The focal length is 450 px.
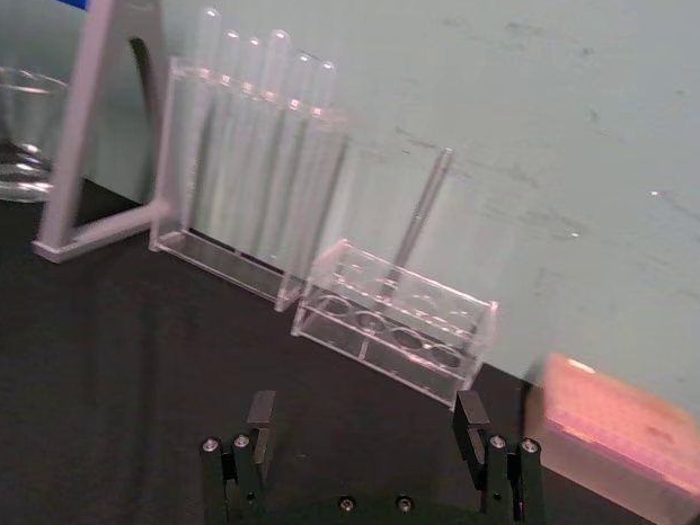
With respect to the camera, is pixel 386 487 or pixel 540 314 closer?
pixel 386 487

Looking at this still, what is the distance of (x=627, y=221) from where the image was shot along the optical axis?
0.359 metres

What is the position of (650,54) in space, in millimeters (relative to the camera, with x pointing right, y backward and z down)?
(215, -317, -149)

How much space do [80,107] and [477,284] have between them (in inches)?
14.69

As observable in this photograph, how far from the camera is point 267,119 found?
42.6cm

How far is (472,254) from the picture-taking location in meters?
0.411

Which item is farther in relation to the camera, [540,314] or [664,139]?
[540,314]

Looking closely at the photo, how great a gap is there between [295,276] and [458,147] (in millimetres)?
191

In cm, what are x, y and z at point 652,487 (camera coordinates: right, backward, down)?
(21.1, -30.8, 15.7)

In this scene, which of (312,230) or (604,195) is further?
(312,230)

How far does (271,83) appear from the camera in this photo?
370 millimetres

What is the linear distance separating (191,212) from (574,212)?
0.375 m

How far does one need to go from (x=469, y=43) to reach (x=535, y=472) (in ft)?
1.077

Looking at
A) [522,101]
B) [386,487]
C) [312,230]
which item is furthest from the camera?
[312,230]

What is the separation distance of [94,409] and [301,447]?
0.131 metres

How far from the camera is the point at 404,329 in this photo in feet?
1.387

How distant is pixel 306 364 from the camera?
0.362m

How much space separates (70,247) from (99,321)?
0.319ft

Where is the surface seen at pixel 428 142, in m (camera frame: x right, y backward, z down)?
(0.069, -0.391, -0.106)

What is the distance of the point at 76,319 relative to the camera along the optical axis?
12.96 inches

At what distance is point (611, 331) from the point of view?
1.288 ft

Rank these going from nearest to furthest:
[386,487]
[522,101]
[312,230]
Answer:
[386,487] → [522,101] → [312,230]

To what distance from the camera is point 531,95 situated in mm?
351
